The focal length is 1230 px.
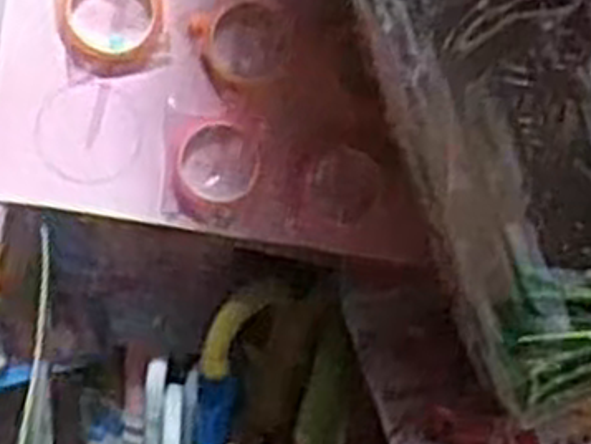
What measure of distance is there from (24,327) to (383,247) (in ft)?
0.788

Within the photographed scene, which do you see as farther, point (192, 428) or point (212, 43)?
point (192, 428)

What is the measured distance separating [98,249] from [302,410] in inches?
6.09

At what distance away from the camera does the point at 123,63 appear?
624 mm

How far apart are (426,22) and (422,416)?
21.1 centimetres

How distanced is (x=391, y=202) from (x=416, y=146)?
69 mm

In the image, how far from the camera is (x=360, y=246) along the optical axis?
647mm

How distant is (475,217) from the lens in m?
0.570

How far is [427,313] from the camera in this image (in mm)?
656

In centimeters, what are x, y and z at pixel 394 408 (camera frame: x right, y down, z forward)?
(5.2, 9.7, 64.4)

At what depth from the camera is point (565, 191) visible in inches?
22.50

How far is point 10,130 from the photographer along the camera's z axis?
0.626 meters

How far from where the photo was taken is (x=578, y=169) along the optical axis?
569 millimetres

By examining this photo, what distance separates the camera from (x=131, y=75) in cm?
62.6

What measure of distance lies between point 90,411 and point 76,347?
0.284 feet

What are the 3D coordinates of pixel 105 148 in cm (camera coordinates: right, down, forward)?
(-9.4, -3.7, 63.5)

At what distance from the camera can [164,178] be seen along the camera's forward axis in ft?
2.096

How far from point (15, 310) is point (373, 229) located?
238 millimetres

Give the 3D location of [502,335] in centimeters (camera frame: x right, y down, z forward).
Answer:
(9.8, 5.4, 58.1)

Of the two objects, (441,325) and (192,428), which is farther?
(192,428)
